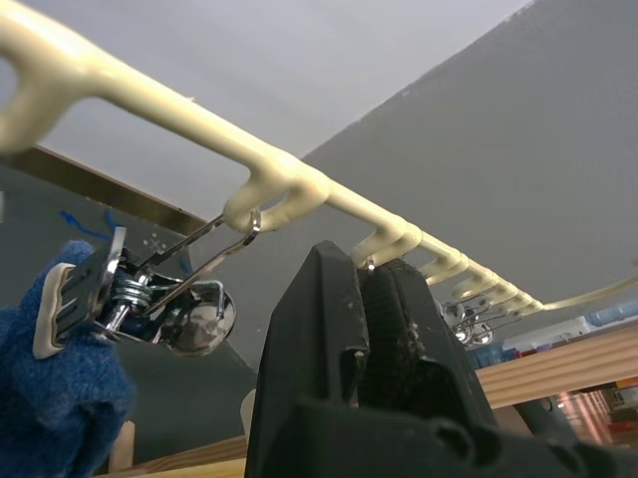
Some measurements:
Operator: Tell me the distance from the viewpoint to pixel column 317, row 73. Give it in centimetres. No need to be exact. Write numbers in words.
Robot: seventy-nine centimetres
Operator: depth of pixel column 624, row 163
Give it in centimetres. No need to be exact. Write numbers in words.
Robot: fifty-eight centimetres
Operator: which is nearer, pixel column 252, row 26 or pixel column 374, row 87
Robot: pixel column 252, row 26
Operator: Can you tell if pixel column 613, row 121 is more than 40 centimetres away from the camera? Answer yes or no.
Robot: yes
